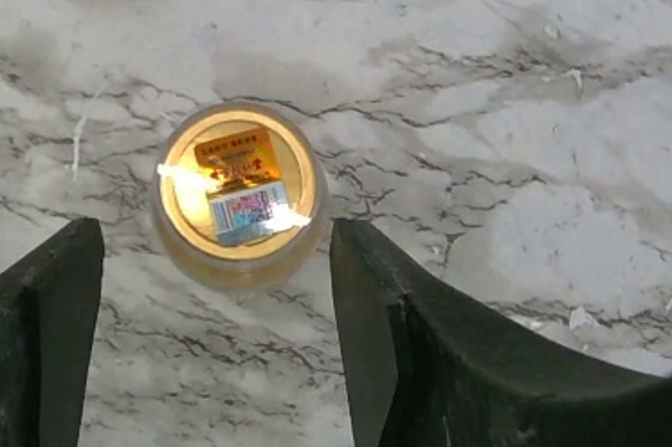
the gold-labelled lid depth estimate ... 16.6 cm
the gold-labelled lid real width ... 3.7 cm
